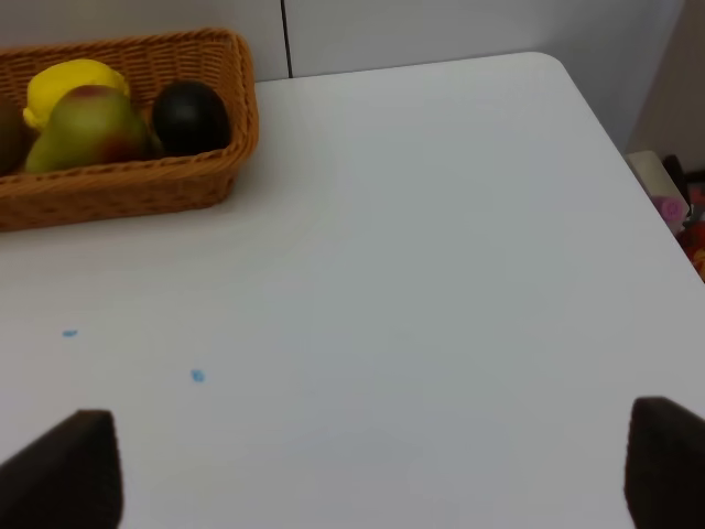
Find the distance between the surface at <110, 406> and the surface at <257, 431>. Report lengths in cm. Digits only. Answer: 10.0
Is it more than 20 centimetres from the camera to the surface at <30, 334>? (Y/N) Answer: Y
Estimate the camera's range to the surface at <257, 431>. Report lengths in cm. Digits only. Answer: 42.0
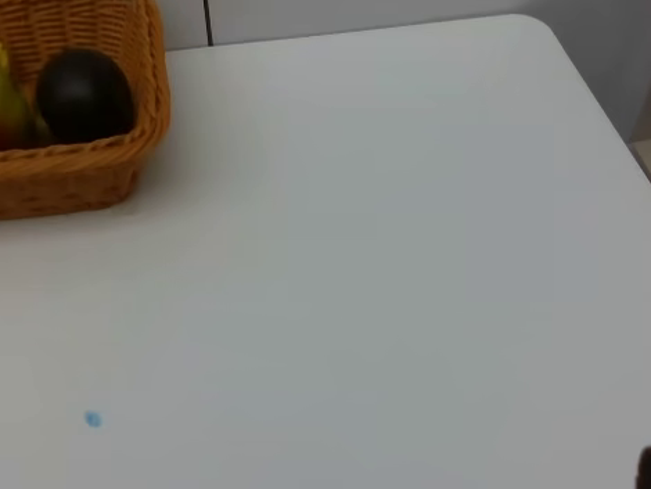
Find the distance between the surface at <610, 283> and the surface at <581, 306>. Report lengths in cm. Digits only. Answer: 2.9
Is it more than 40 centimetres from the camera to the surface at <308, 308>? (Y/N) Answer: Y
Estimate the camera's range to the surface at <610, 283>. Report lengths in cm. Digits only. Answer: 51.5
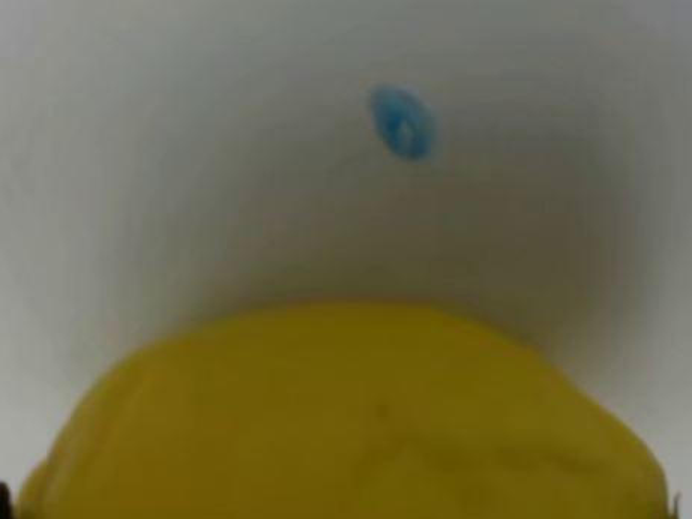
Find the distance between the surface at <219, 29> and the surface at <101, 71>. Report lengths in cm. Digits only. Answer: 1.8
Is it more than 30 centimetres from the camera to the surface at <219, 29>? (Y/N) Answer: N
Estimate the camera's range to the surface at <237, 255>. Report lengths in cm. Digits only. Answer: 14.6
